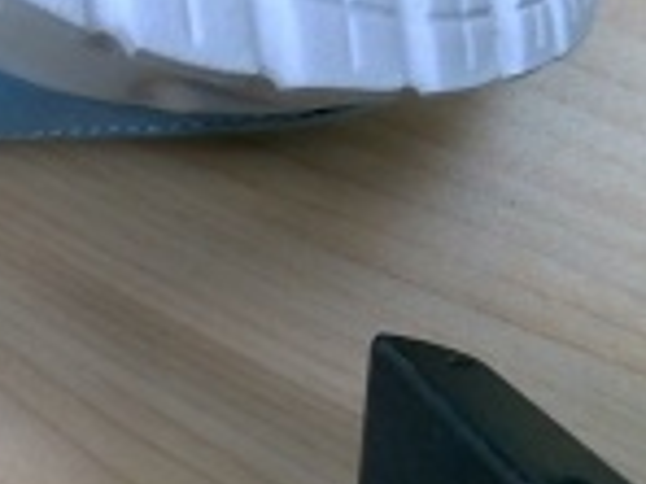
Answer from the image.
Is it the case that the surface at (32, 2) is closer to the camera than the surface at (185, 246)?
Yep

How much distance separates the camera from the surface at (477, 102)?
Roughly 17.4 cm

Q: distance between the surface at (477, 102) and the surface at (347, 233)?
Roughly 3.1 cm

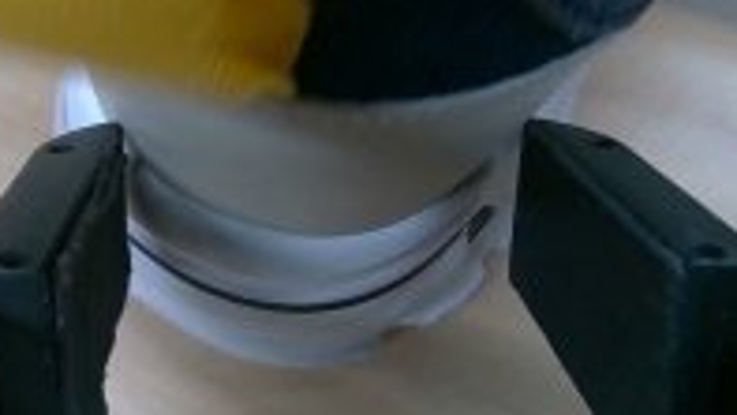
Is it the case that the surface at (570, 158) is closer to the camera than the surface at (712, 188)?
Yep

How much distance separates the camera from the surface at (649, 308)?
Roughly 7.7 cm

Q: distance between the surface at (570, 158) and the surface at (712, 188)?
Roughly 7.6 cm

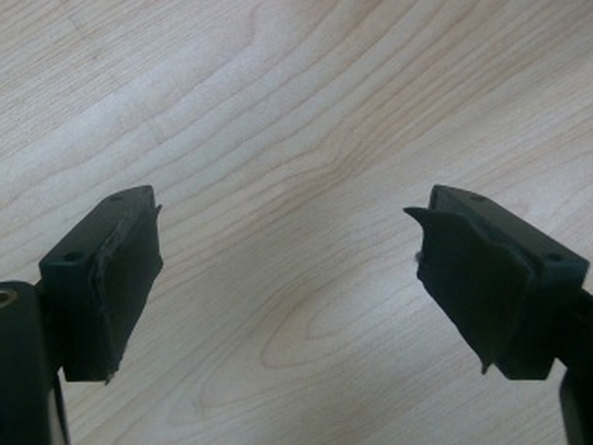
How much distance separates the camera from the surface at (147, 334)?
Roughly 16.1 cm

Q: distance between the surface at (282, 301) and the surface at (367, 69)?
Roughly 10.4 cm

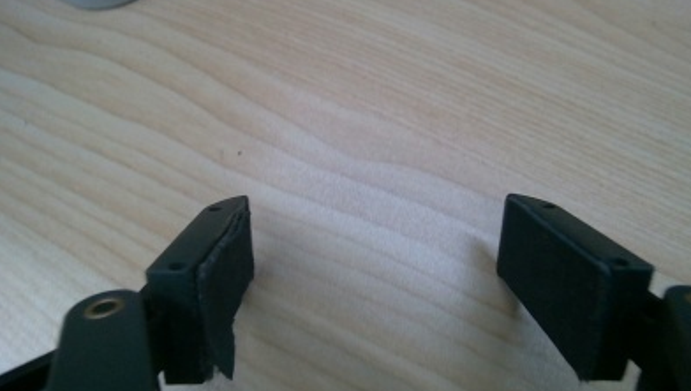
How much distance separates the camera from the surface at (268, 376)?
Roughly 9.4 cm

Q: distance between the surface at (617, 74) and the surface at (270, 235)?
Roughly 13.5 cm

